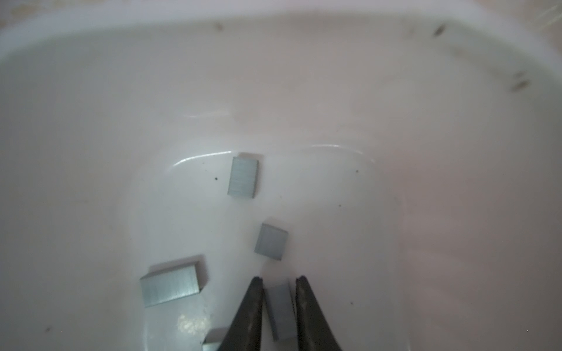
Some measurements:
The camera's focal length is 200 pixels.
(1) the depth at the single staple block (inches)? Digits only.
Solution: 3.7
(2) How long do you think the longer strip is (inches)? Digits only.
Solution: 1.0
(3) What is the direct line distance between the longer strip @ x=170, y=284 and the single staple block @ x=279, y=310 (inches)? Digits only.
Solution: 2.1
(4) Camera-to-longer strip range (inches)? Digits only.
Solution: 3.6
